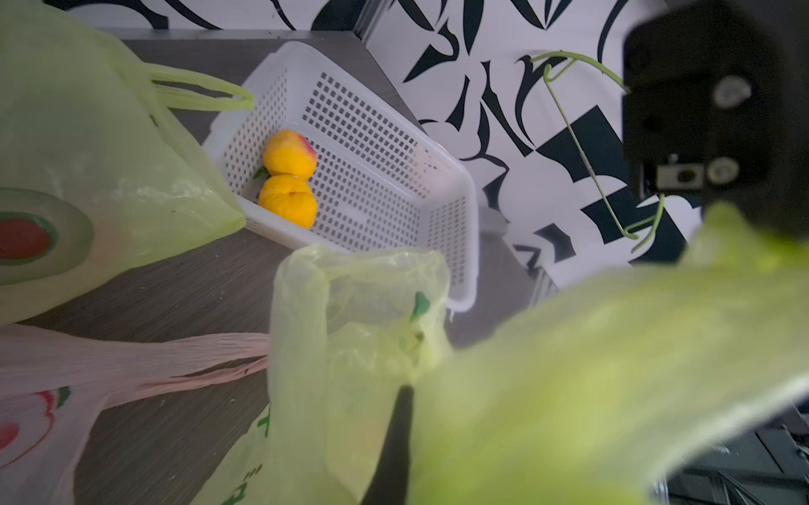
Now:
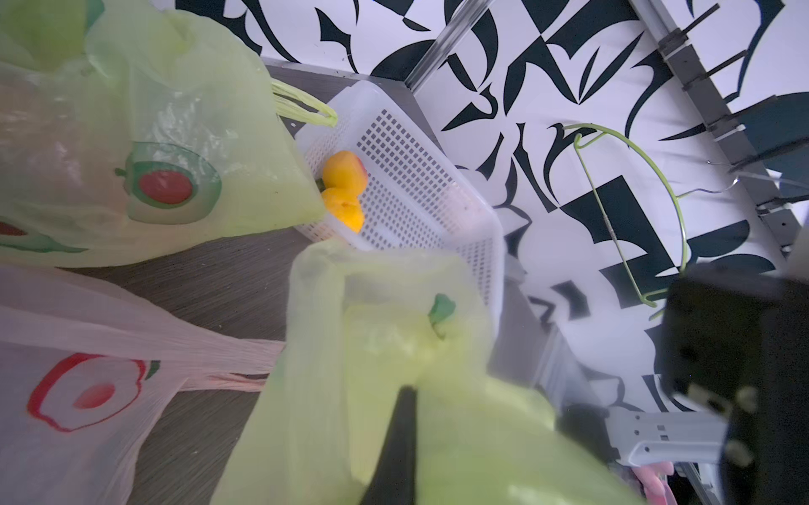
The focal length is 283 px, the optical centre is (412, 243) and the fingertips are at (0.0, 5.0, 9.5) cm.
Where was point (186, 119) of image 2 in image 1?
[8, 154]
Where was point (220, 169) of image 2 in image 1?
[82, 203]
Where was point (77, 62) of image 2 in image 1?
out of view
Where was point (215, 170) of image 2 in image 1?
[73, 205]
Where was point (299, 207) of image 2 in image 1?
[207, 223]
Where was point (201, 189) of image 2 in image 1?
[62, 232]
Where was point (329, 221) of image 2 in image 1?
[269, 221]
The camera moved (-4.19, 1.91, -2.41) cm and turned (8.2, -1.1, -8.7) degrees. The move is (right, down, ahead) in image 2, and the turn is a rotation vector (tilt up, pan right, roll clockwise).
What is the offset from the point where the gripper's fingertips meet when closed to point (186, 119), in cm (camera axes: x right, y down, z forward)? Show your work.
Same point in image 1: (8, 154)
Lens distortion: small
Without the rotation = (8, 154) rotated by (-8.2, 1.1, 8.7) degrees = (56, 144)
Parallax in x = 56 − 186 = -130 px
Pixels from centre = 56 − 412 = -356 px
Depth = (focal length × move right − pixels from centre × move ahead) ÷ parallax = (283 × (-4.19) − (-356) × (-2.41)) ÷ (-130) = (-1185.77 − 857.96) ÷ (-130) = -2043.73 ÷ (-130) = 15.7 cm
Right of the camera ≈ -12.6 cm
Down from the camera ≈ -6.5 cm
Offset = (right, down, depth) − fingertips = (-12.6, -6.5, 15.7) − (0.0, 5.0, 9.5) = (-12.6, -11.5, 6.2) cm
Would closing now pinch that exact spot? no
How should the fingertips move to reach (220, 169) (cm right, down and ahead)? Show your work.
Same point in image 1: (82, 203)
Lens distortion: small
Without the rotation = (82, 203) rotated by (-8.2, 1.1, 8.7) degrees = (108, 197)
Parallax in x = 108 − 220 = -112 px
Pixels from centre = 108 − 412 = -304 px
Depth = (focal length × move right − pixels from centre × move ahead) ÷ parallax = (283 × (-4.19) − (-304) × (-2.41)) ÷ (-112) = (-1185.77 − 732.64) ÷ (-112) = -1918.41 ÷ (-112) = 17.1 cm
Right of the camera ≈ -11.6 cm
Down from the camera ≈ -4.2 cm
Offset = (right, down, depth) − fingertips = (-11.6, -4.2, 17.1) − (0.0, 5.0, 9.5) = (-11.6, -9.2, 7.6) cm
Would closing now pinch that exact spot? no
